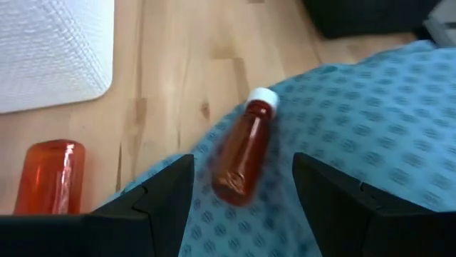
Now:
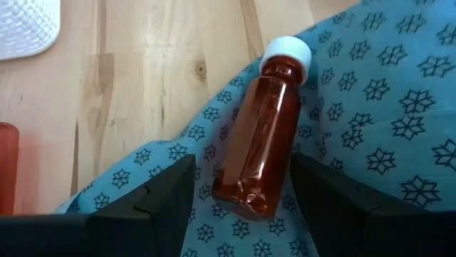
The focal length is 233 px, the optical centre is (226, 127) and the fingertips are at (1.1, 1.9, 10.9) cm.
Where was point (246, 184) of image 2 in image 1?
[233, 181]
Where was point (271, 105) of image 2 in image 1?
[250, 131]
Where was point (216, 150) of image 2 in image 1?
[215, 161]
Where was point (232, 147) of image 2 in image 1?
[225, 157]
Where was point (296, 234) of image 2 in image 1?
[266, 216]
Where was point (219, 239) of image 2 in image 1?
[216, 220]
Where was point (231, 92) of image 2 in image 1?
[225, 123]
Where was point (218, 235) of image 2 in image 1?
[215, 218]
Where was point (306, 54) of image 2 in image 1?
[275, 100]
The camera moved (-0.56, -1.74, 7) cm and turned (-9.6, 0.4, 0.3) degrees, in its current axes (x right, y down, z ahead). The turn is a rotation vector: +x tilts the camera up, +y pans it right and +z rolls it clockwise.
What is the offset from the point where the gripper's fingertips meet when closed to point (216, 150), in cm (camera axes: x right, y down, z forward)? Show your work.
Same point in image 1: (215, 161)
Lens distortion: small
Without the rotation = (215, 161) rotated by (9.6, -0.4, -0.3) degrees = (214, 122)
Shift in y = 122 - 150 = -28 px
Pixels from centre = 122 - 127 = -5 px
Depth = (focal length · move down - pixels from centre · move ahead) / shift = (233 · (-1.74) - (-5) · 7) / (-28) = (-405.42 - (-35)) / (-28) = -370.42 / (-28) = 13.2 cm
Right of the camera = (x - centre x) · depth / focal length = (216 - 226) · 13.2 / 233 = -0.6 cm
Down from the camera = (y - centre y) · depth / focal length = (150 - 127) · 13.2 / 233 = 1.3 cm
From the fingertips = (right, down, depth) - fingertips = (-0.6, 1.3, 13.2) - (1.1, 1.9, 10.9) = (-1.7, -0.6, 2.3) cm
Between the fingers? no
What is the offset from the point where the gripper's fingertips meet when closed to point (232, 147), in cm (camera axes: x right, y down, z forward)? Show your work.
Same point in image 1: (225, 157)
Lens distortion: small
Without the rotation = (225, 157) rotated by (9.6, -0.4, -0.3) degrees = (223, 118)
Shift in y = 118 - 147 = -29 px
Pixels from centre = 118 - 127 = -9 px
Depth = (focal length · move down - pixels from centre · move ahead) / shift = (233 · (-1.74) - (-9) · 7) / (-29) = (-405.42 - (-63)) / (-29) = -342.42 / (-29) = 11.8 cm
Right of the camera = (x - centre x) · depth / focal length = (232 - 226) · 11.8 / 233 = 0.3 cm
Down from the camera = (y - centre y) · depth / focal length = (147 - 127) · 11.8 / 233 = 1.0 cm
From the fingertips = (right, down, depth) - fingertips = (0.3, 1.0, 11.8) - (1.1, 1.9, 10.9) = (-0.8, -0.9, 0.9) cm
Between the fingers? maybe
